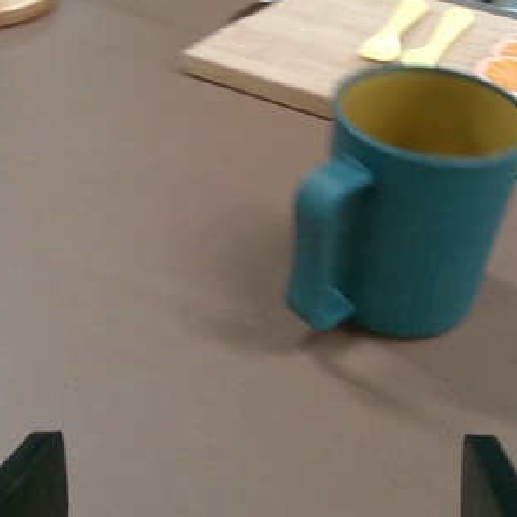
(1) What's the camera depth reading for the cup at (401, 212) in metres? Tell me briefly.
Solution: About 0.255 metres from the camera.
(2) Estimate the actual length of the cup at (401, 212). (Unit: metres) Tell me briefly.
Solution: close to 0.119 metres
